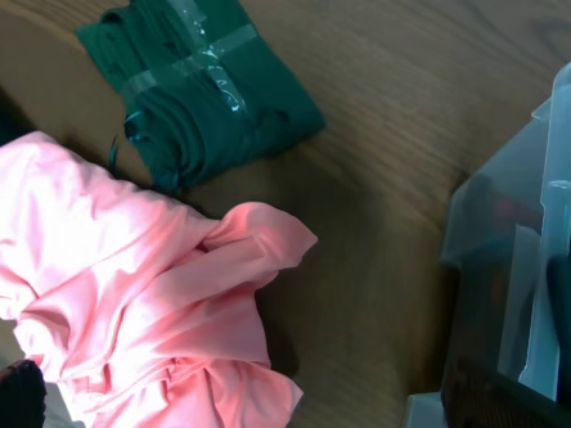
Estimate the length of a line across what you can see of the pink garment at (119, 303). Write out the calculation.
Physical size ≈ 14.5 cm
Edges: (82, 420), (155, 192)
Size in pixels = √((155 − 82)² + (420 − 192)²) = 239 px
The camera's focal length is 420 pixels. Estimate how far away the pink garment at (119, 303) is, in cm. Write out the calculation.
Distance from the camera = focal length × physical size ÷ size in pixels = 420 × 14.5 ÷ 239 = 25.5 cm
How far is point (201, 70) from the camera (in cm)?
30.5
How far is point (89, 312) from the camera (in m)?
0.24
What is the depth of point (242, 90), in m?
0.31
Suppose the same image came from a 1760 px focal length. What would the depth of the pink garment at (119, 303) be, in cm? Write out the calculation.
Distance from the camera = focal length × physical size ÷ size in pixels = 1760 × 14.5 ÷ 239 = 106.8 cm
